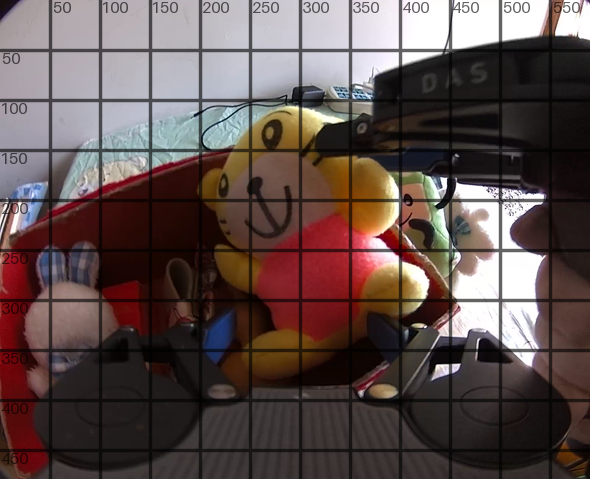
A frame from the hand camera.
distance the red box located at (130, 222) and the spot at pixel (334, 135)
176 mm

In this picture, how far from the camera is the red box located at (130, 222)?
192 mm

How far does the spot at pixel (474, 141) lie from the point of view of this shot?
69 mm

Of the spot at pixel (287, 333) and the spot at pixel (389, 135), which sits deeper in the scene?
The spot at pixel (287, 333)

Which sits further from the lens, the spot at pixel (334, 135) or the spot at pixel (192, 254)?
The spot at pixel (192, 254)

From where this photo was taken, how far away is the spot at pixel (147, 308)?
208 mm

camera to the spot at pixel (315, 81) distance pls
576 mm

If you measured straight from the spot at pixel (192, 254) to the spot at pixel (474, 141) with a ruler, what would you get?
252 mm

